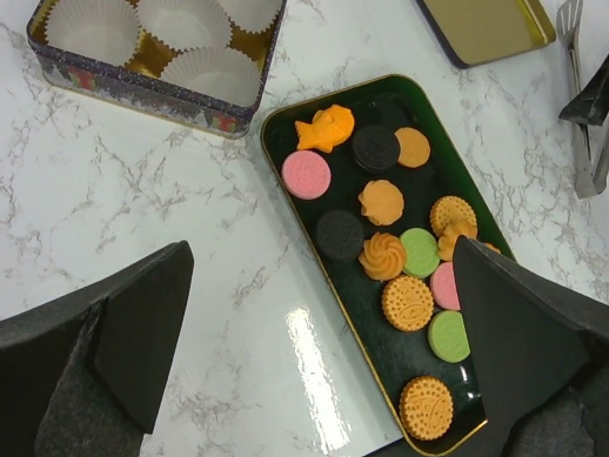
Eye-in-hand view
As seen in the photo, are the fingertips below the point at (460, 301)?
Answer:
no
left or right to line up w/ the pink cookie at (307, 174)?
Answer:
left
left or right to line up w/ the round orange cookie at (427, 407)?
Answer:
right
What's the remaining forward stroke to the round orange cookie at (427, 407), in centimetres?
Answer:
2.3cm
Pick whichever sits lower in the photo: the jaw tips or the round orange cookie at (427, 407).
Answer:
the round orange cookie at (427, 407)
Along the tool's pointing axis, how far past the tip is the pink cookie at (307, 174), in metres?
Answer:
0.191m
